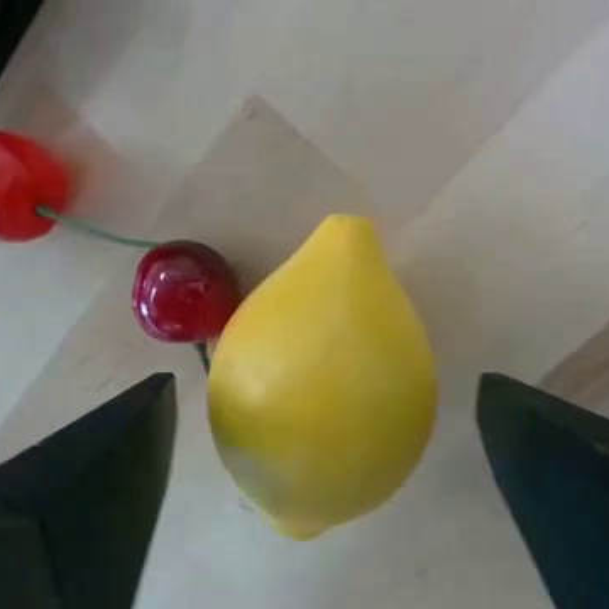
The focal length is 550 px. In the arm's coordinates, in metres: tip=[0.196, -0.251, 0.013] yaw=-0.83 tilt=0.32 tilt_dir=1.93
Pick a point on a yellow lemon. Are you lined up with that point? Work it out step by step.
Yellow lemon: at (322, 376)
Where the gripper would land: (344, 399)
Offset right in the picture ~ 0.001 m
Offset up in the picture ~ 0.013 m
Picture right, in the arm's axes = (cos(yaw), sin(yaw)) = (cos(-0.83), sin(-0.83)) = (0.675, -0.738)
Picture up, in the arm's axes = (-sin(yaw), cos(yaw)) = (0.738, 0.675)
Move = offset right * picture right + offset up * picture up = 0.001 * (0.675, -0.738) + 0.013 * (0.738, 0.675) = (0.010, 0.008) m
Goal = tip + move = (0.196, -0.251) + (0.010, 0.008) = (0.206, -0.243) m
Length of the move = sqrt(0.010**2 + 0.008**2) = 0.013 m
Lined up (within 0.02 m)? 0.013 < 0.02, so yes
